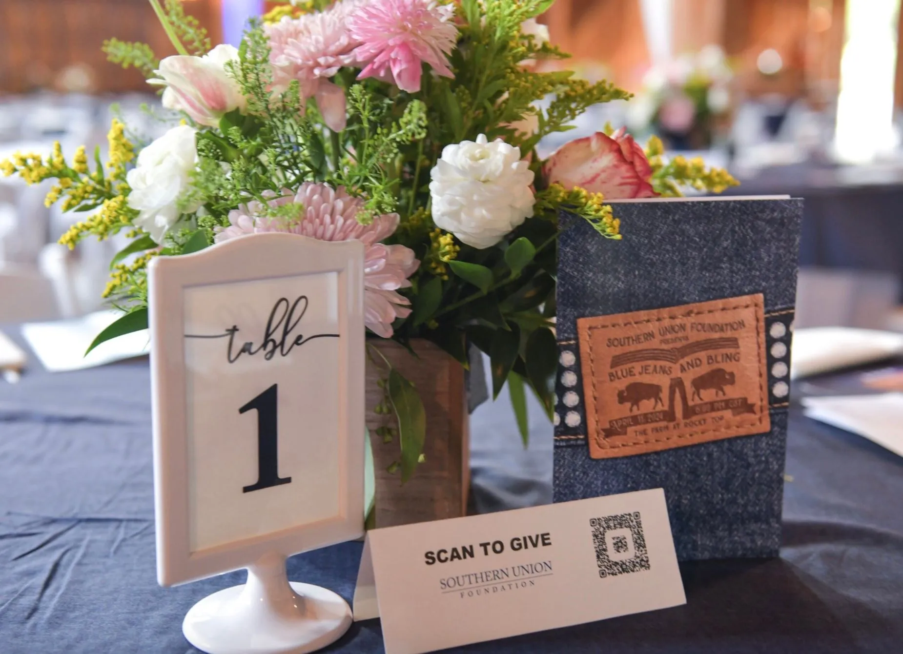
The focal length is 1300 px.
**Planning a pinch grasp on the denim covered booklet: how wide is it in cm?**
About 13.9 cm

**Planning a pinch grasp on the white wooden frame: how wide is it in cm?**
About 10.8 cm

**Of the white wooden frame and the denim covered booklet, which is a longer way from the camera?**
The denim covered booklet

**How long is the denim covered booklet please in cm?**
About 21.7 cm

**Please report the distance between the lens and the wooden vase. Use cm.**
About 80.2 cm

